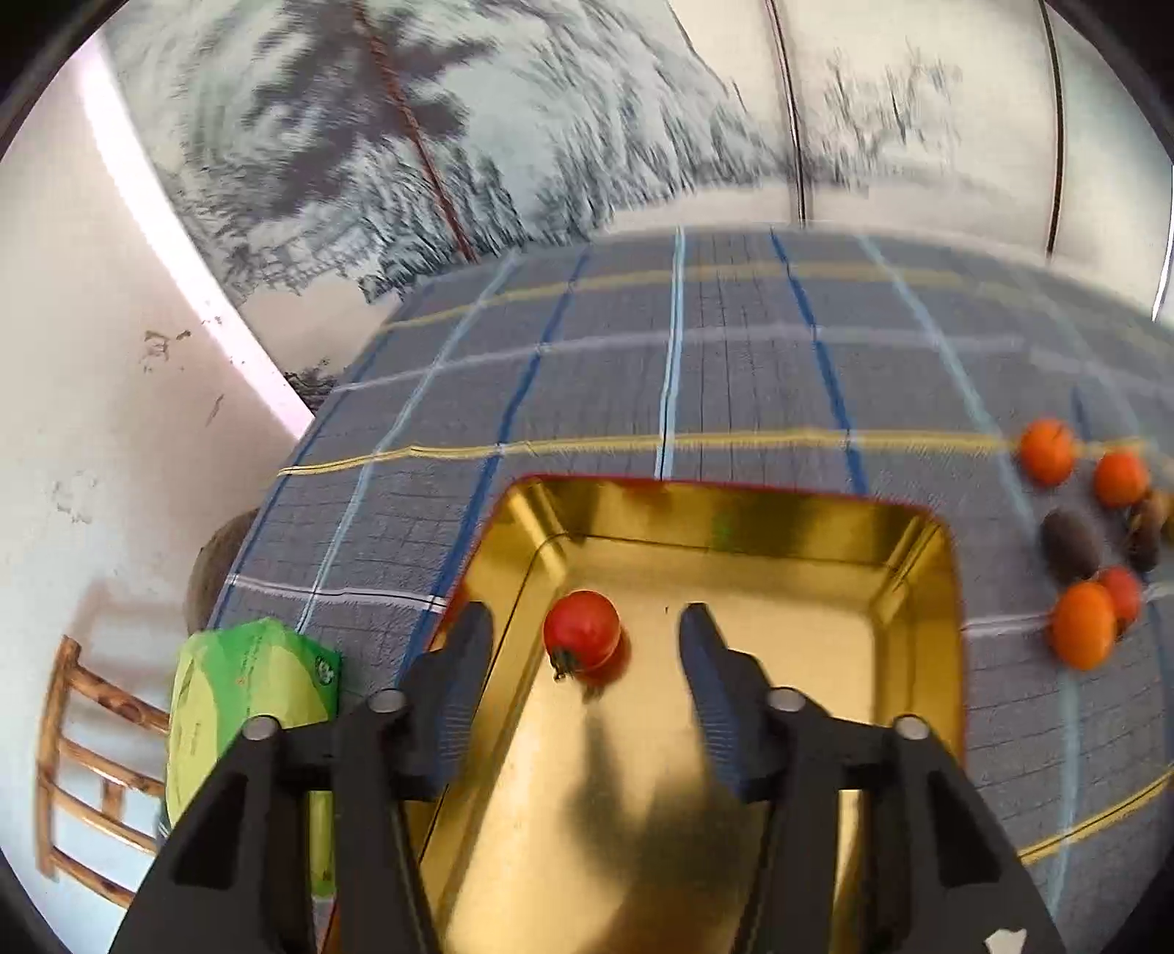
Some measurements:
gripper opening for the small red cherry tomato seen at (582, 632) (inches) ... 1.2
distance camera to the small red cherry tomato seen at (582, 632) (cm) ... 16.2
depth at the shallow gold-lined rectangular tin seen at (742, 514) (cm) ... 16.8
